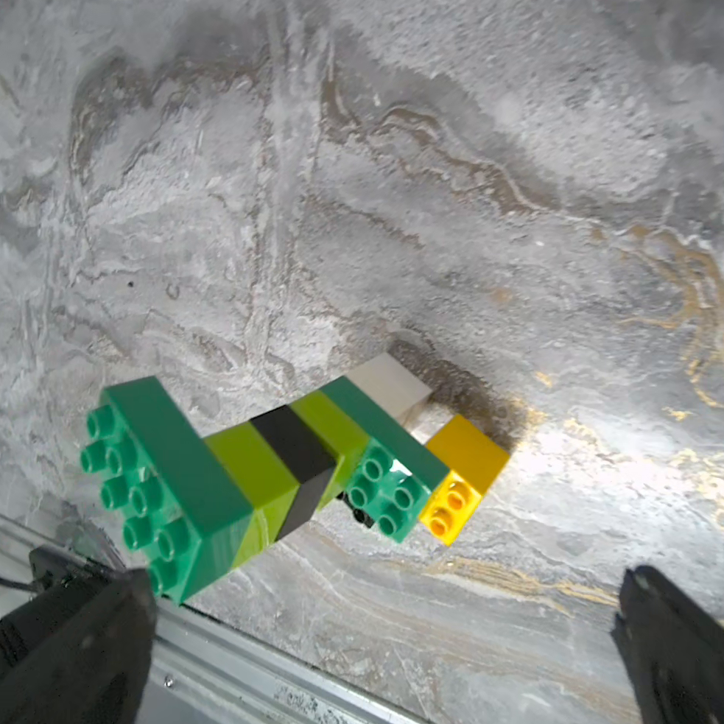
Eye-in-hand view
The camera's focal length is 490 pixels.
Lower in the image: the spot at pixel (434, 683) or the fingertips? The spot at pixel (434, 683).
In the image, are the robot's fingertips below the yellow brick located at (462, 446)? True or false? True.
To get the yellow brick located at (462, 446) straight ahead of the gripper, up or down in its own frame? Down.
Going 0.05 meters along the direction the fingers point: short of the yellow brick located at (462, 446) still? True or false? True.
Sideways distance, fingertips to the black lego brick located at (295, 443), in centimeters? Left by 3.8 centimeters.
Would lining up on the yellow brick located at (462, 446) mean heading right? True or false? True.
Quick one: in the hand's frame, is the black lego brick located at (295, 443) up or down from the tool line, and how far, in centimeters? Down by 3.3 centimeters.
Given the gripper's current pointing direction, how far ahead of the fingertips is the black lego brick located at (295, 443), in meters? About 0.081 meters.
